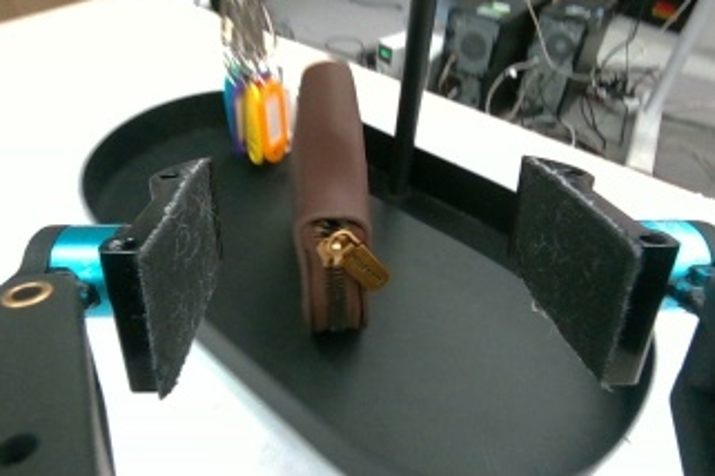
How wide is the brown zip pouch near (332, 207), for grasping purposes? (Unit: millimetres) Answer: About 25 mm.
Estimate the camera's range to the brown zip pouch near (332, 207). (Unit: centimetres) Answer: About 15.2 cm.
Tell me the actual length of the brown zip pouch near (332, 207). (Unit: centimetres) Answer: About 11.4 cm.
